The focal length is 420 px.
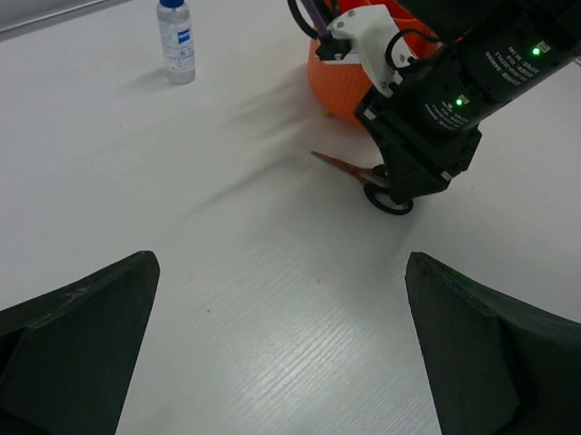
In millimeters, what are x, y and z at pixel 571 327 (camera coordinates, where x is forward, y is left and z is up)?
(80, -55, -22)

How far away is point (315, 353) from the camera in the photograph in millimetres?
326

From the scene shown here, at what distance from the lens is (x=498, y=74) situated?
0.255 m

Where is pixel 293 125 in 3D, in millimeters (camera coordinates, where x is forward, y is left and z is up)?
(447, -3, 99)

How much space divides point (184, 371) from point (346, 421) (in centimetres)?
12.5

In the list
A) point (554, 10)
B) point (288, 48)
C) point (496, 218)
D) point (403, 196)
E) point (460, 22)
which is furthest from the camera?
point (288, 48)

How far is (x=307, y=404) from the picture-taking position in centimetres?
30.6

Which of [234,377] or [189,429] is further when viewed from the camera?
[234,377]

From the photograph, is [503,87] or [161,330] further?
[161,330]

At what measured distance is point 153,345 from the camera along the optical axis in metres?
0.315

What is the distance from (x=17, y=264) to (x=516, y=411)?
1.209 ft

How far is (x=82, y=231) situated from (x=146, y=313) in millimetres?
251

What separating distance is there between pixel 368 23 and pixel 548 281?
28.8 cm

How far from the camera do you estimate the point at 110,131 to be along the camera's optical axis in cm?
41.5

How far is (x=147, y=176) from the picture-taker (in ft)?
1.287

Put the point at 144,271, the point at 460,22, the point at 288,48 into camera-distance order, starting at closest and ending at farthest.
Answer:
the point at 144,271, the point at 460,22, the point at 288,48

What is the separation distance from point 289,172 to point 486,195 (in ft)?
0.685

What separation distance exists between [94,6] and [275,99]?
0.919 feet

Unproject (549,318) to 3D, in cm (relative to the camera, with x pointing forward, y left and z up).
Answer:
(8.5, -5.4, -2.1)

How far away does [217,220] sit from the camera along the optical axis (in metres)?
0.377

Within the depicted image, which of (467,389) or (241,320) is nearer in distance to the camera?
(467,389)

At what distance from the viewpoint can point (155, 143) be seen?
0.414 meters

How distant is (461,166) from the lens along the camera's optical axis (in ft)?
1.075
